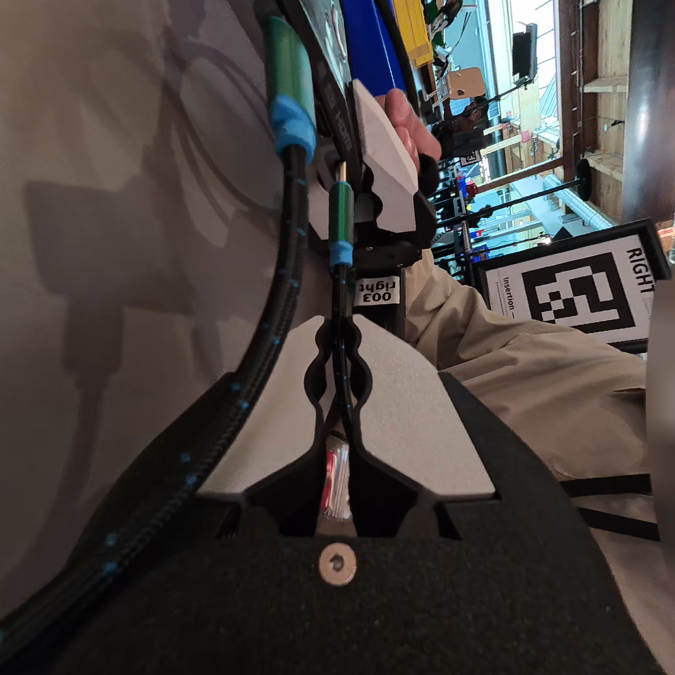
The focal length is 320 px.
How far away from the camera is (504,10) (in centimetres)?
455.9

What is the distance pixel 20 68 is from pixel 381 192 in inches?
6.13

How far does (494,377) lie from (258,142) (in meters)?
0.37

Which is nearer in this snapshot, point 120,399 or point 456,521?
point 456,521

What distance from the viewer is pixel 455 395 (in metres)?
0.09

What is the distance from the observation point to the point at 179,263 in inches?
6.84

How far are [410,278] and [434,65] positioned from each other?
9.285ft

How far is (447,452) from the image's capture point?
70 millimetres

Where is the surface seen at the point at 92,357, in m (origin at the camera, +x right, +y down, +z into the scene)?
(-0.097, 0.008, 0.128)

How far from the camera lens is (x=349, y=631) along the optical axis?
0.04 meters

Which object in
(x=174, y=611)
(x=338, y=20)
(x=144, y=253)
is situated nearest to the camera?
(x=174, y=611)

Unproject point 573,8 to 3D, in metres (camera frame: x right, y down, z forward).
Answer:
(3.267, -4.512, 4.396)

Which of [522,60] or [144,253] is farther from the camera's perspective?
[522,60]

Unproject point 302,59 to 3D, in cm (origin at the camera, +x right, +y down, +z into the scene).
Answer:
(-0.9, -7.4, 8.7)

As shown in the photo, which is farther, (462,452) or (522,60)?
(522,60)

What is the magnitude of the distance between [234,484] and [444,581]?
41mm

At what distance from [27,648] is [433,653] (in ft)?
0.18

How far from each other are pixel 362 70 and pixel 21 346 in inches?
13.49

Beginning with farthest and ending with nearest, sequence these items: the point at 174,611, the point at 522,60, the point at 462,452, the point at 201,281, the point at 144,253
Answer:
the point at 522,60
the point at 201,281
the point at 144,253
the point at 462,452
the point at 174,611

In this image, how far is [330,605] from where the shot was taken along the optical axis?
0.04 metres

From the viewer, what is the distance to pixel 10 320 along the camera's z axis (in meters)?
0.11

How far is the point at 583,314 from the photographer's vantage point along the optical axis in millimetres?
589

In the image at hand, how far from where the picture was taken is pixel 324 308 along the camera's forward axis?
12.56 inches
